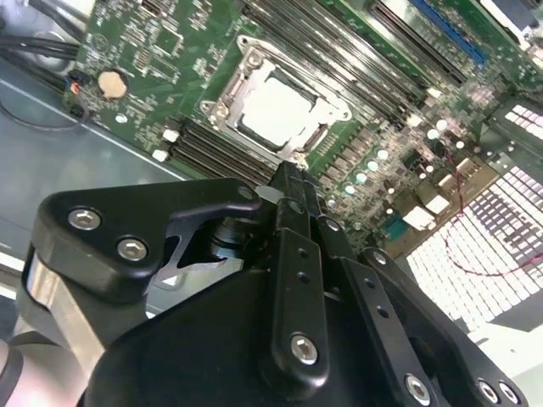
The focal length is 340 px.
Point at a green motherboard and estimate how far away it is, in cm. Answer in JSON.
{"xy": [357, 91], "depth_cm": 25.3}
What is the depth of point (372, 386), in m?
0.067
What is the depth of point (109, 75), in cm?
24.4
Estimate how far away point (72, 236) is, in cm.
6.5
